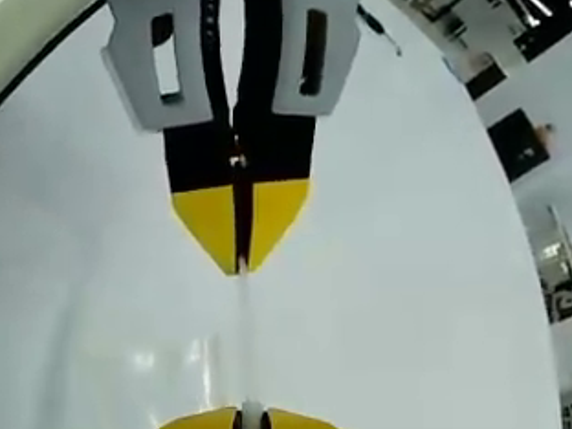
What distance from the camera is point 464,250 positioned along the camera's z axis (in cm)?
62.5

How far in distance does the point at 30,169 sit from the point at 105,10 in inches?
8.67

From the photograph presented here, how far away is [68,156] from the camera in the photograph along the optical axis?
242 millimetres

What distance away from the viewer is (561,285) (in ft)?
10.65

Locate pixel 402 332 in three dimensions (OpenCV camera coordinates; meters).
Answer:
(0.130, 0.129, 0.399)

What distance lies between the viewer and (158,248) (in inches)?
10.22

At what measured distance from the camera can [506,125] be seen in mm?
2256

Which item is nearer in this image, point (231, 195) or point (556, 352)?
point (231, 195)

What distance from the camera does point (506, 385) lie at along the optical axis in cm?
53.9

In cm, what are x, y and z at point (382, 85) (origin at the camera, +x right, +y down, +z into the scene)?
(19.6, -25.8, 73.0)

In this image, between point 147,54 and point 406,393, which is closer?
point 147,54

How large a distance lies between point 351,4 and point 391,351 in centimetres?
34.8

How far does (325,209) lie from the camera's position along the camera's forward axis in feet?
1.33

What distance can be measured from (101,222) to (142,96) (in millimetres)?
156

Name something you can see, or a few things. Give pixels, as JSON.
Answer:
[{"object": "clear tube", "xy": [244, 340]}]

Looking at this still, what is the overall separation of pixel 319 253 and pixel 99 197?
0.21 m

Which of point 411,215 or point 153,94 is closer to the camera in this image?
point 153,94

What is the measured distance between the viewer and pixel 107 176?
10.10 inches
